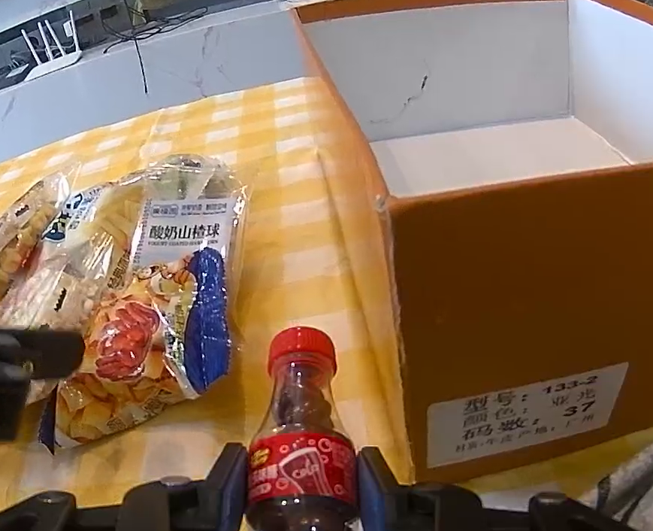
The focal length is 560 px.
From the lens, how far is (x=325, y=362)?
0.515 feet

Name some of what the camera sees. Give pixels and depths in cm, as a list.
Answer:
- orange-and-blue packet (155, 339): 21.7 cm
- small cola bottle (303, 422): 12.9 cm
- yoghurt-ball bag (185, 226): 28.1 cm
- yellow checked worktop (298, 136): 45.1 cm
- orange box (614, 286): 13.7 cm

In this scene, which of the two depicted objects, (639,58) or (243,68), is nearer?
(639,58)

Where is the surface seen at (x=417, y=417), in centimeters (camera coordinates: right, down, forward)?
(2.6, 4.3, 15.7)

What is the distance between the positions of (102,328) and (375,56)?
263mm

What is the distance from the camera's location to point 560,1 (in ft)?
1.18

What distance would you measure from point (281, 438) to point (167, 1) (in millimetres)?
1913

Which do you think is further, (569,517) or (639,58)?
(639,58)

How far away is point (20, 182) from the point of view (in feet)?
1.67

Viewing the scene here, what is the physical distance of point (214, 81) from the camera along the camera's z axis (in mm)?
1634

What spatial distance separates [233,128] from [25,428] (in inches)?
13.00

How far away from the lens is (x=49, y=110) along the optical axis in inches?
63.25

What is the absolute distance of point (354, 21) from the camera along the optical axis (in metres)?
0.36

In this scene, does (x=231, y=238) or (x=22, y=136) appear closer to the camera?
(x=231, y=238)

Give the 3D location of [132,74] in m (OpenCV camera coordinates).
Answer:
(-0.580, -0.591, 1.587)

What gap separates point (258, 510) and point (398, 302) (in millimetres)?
57

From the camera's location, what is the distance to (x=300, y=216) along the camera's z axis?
348mm

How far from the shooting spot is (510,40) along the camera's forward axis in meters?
0.38
